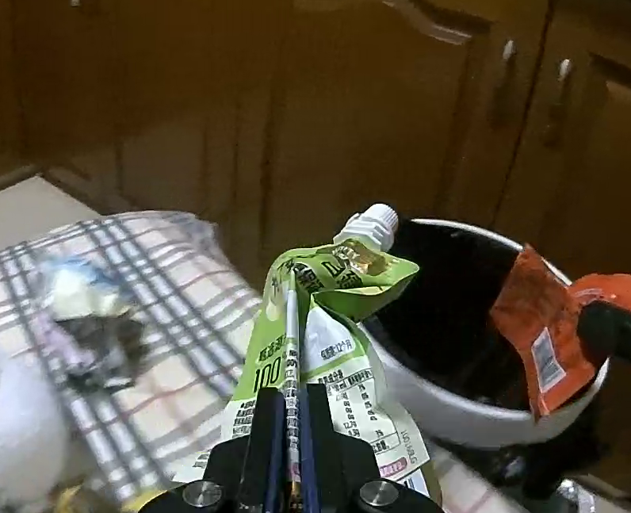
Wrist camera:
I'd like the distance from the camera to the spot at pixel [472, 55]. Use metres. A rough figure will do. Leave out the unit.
0.55
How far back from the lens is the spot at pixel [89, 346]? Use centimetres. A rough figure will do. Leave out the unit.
24
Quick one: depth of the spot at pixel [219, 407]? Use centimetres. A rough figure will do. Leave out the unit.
25
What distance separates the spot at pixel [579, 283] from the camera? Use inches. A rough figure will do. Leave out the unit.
8
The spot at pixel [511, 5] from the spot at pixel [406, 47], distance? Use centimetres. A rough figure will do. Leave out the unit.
15
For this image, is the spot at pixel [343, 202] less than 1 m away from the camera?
yep
